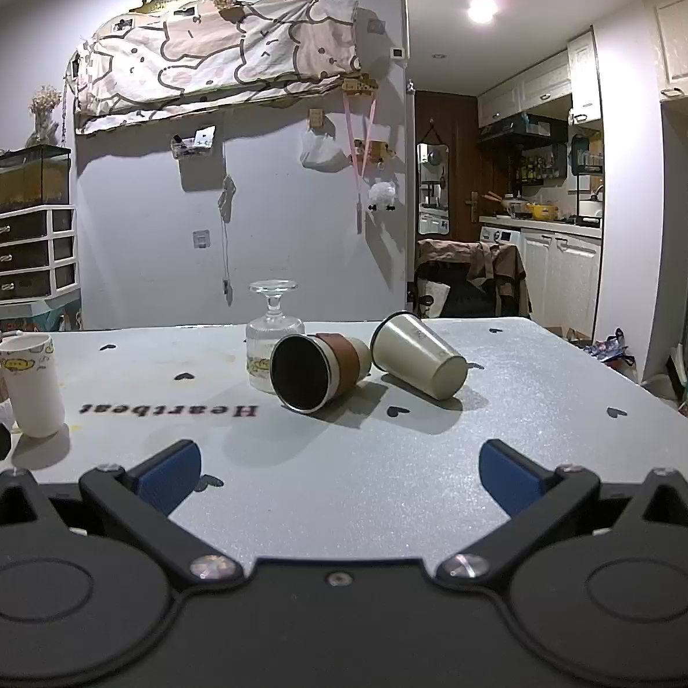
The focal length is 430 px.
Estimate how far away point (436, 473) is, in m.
0.339
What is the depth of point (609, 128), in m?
1.565
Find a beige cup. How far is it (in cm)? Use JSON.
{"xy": [407, 348], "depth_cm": 48.5}
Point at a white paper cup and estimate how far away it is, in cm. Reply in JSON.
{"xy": [29, 369], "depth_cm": 33.8}
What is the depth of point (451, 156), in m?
3.307
